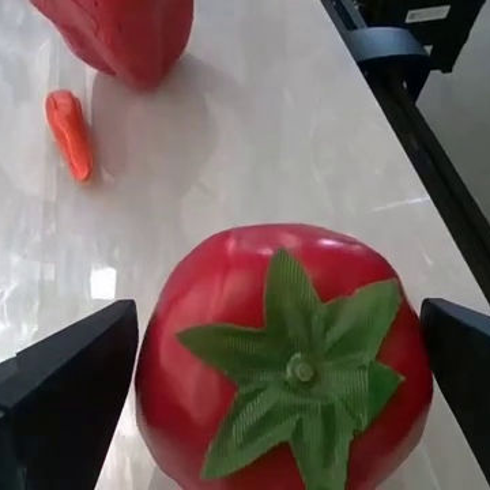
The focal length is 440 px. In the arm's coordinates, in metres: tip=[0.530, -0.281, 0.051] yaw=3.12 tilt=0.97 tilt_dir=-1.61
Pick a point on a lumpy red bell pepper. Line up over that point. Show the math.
Lumpy red bell pepper: at (127, 34)
Going straight down, the gripper lands at: (278, 326)
Error right in the picture ~ -0.053 m
Error up in the picture ~ 0.120 m
Picture right, in the arm's axes = (cos(yaw), sin(yaw)) = (cos(3.12), sin(3.12)) = (-1.000, 0.022)
Picture up, in the arm's axes = (-sin(yaw), cos(yaw)) = (-0.022, -1.000)
Move = error right * picture right + error up * picture up = -0.053 * (-1.000, 0.022) + 0.120 * (-0.022, -1.000) = (0.050, -0.121) m
Goal = tip + move = (0.530, -0.281) + (0.050, -0.121) = (0.580, -0.402) m
Length of the move = sqrt(0.050**2 + (-0.121)**2) = 0.131 m
Lined up to begin with (within 0.02 m)? 0.131 >= 0.02, so no
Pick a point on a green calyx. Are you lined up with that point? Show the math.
Green calyx: at (317, 387)
Going straight down, the gripper lands at: (278, 326)
Error right in the picture ~ 0.003 m
Error up in the picture ~ -0.023 m
Picture right, in the arm's axes = (cos(yaw), sin(yaw)) = (cos(3.12), sin(3.12)) = (-1.000, 0.022)
Picture up, in the arm's axes = (-sin(yaw), cos(yaw)) = (-0.022, -1.000)
Move = error right * picture right + error up * picture up = 0.003 * (-1.000, 0.022) + (-0.023) * (-0.022, -1.000) = (-0.002, 0.023) m
Goal = tip + move = (0.530, -0.281) + (-0.002, 0.023) = (0.528, -0.258) m
Length of the move = sqrt((-0.002)**2 + 0.023**2) = 0.023 m
Lined up (within 0.02 m)? 0.023 >= 0.02, so no
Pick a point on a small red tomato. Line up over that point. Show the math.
Small red tomato: at (229, 290)
Going straight down, the gripper lands at: (278, 326)
Error right in the picture ~ -0.012 m
Error up in the picture ~ -0.006 m, ignoring height (the point only appears above the landing spot because of the viewpoint)
Picture right, in the arm's axes = (cos(yaw), sin(yaw)) = (cos(3.12), sin(3.12)) = (-1.000, 0.022)
Picture up, in the arm's axes = (-sin(yaw), cos(yaw)) = (-0.022, -1.000)
Move = error right * picture right + error up * picture up = -0.012 * (-1.000, 0.022) + (-0.006) * (-0.022, -1.000) = (0.012, 0.006) m
Goal = tip + move = (0.530, -0.281) + (0.012, 0.006) = (0.542, -0.275) m
Length of the move = sqrt(0.012**2 + 0.006**2) = 0.013 m
Lined up to begin with (within 0.02 m)? 0.013 < 0.02, so yes
